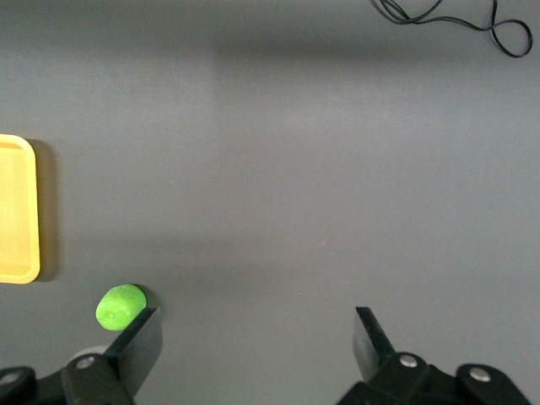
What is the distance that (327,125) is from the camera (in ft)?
1.83

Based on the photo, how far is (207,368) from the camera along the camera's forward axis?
63.7 cm

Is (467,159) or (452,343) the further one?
(452,343)

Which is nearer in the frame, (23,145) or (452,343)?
(23,145)

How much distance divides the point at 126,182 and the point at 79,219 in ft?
0.38

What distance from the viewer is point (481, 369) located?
95 mm

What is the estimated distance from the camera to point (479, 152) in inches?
22.03

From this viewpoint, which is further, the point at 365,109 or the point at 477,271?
the point at 477,271

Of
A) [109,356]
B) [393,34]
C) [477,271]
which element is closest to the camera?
[109,356]

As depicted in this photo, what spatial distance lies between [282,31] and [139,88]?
259 millimetres

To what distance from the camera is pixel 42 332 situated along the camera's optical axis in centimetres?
63.4

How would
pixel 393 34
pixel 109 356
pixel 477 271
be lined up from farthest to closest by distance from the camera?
pixel 477 271, pixel 393 34, pixel 109 356

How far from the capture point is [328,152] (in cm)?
56.6

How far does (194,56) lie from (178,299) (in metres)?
0.44

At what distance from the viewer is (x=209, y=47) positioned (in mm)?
543

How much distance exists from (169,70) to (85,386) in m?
0.55

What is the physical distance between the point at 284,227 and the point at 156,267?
25.0 cm

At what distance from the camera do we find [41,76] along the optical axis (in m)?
0.56

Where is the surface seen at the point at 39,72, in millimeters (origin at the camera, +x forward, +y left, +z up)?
(556, 401, 225)

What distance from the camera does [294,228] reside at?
0.59m

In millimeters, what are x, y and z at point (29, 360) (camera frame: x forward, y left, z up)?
(644, 481, -312)

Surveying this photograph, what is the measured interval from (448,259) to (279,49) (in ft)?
1.56

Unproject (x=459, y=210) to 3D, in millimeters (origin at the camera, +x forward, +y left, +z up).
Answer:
(576, -333, -12)
